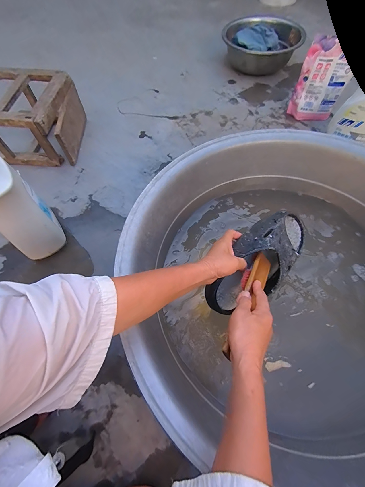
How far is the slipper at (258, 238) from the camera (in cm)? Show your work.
Edges: (294, 215), (218, 313)
True span parallel to the image plane ≈ 25.1 cm
Apparent span = √((294 - 218)² + (313 - 215)²) = 124 px
Focal length ≈ 230 px
Depth = focal length × true span / apparent span = 230 × 25.1 / 124 = 46.6 cm
